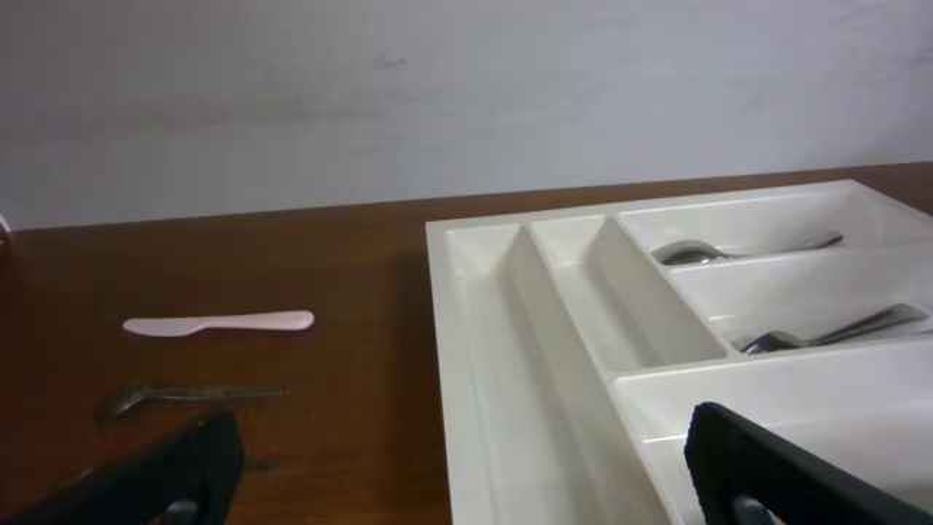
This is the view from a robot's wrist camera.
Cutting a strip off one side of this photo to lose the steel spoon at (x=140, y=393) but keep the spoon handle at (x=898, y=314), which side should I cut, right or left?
left

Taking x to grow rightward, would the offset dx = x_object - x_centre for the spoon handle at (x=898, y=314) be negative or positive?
positive

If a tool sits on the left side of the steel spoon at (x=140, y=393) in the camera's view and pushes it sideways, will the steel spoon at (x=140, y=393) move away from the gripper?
no

